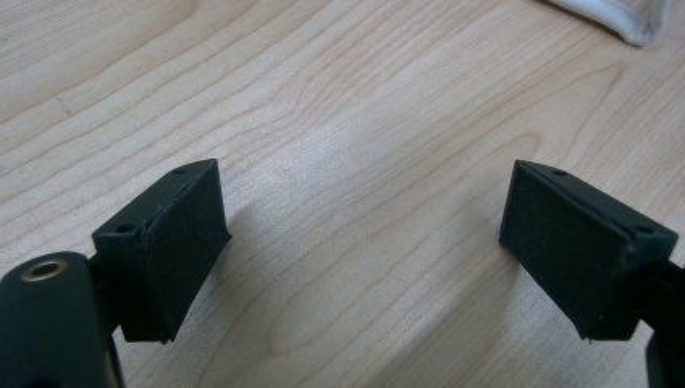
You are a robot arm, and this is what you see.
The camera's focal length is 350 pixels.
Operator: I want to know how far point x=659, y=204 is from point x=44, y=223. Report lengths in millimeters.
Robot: 187 mm
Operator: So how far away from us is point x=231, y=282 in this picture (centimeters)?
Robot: 9.7 cm
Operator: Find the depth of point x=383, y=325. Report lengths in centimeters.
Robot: 9.3 cm
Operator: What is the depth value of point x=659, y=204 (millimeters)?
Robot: 109 mm
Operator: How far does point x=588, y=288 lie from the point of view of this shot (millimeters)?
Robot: 69 mm
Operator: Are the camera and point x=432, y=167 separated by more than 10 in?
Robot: no
